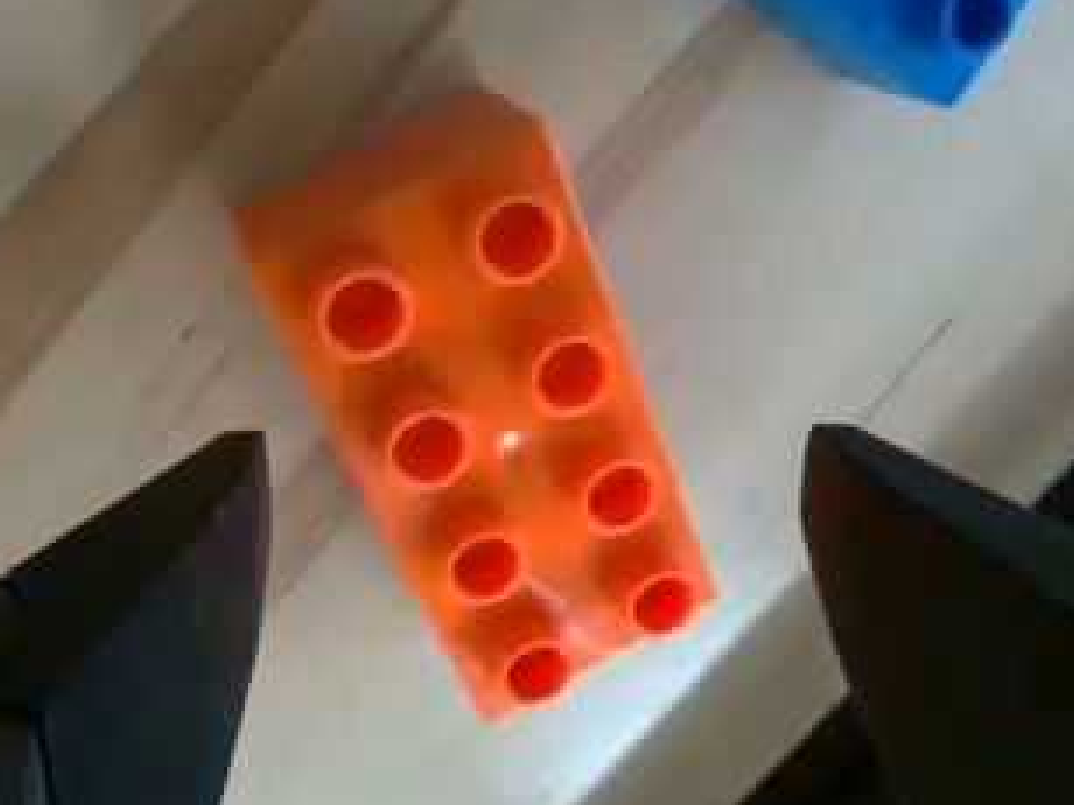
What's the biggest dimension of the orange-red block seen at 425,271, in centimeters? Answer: 6.5
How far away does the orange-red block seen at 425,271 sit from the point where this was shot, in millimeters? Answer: 114
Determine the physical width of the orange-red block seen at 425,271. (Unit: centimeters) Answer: 3.1
